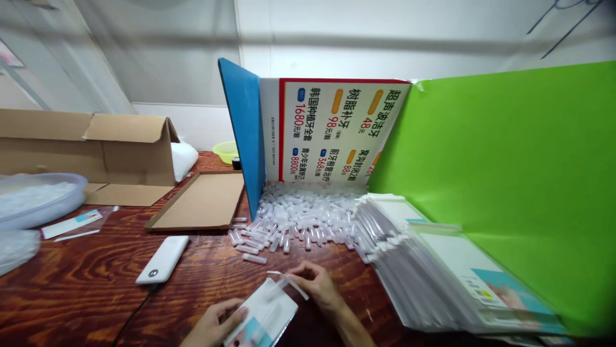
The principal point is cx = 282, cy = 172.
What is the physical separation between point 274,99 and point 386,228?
635mm

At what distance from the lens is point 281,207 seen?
2.048 feet

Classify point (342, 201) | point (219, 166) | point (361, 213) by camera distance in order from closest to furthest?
1. point (361, 213)
2. point (342, 201)
3. point (219, 166)

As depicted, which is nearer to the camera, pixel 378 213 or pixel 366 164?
pixel 378 213

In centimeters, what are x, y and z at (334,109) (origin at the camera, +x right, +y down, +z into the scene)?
(18.6, -29.6, 54.0)

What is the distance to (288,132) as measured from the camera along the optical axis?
0.619m

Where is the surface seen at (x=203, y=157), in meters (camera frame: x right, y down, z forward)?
(-0.578, -0.142, 1.112)

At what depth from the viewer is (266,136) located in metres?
0.634

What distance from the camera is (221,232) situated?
54.0 centimetres

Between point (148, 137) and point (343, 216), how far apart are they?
0.930m

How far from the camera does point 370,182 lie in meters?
0.737

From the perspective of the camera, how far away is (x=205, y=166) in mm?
996

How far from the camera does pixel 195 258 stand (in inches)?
18.11

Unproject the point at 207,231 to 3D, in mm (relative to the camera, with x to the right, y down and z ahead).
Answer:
(-267, 283, 544)

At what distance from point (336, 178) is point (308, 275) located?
21.91 inches

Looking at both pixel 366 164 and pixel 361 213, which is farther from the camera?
pixel 366 164

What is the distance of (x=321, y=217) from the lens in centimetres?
58.9

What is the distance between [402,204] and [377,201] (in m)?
0.072

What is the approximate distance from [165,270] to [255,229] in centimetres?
26.6

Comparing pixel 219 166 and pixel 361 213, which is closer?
pixel 361 213

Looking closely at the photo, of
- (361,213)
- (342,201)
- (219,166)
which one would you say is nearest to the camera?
(361,213)

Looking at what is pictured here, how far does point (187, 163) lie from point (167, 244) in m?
0.574

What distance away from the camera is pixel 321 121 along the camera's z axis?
575 mm
